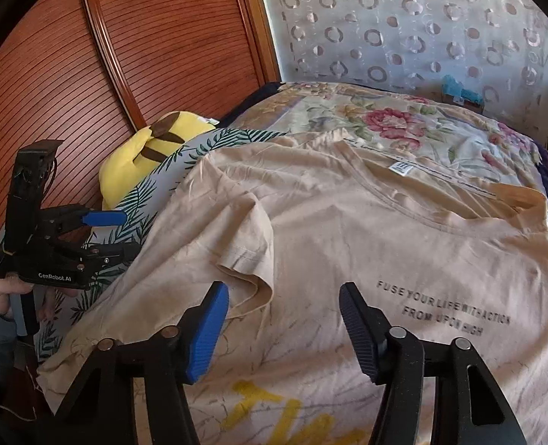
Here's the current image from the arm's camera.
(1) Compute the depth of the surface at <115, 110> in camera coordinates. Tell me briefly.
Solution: Measured from the camera, the surface at <115, 110> is 56.0 cm away.
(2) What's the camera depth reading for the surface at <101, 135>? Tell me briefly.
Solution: The z-distance from the camera to the surface at <101, 135> is 54.8 cm.
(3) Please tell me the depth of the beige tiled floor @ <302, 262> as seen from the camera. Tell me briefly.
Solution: I don't see a beige tiled floor.
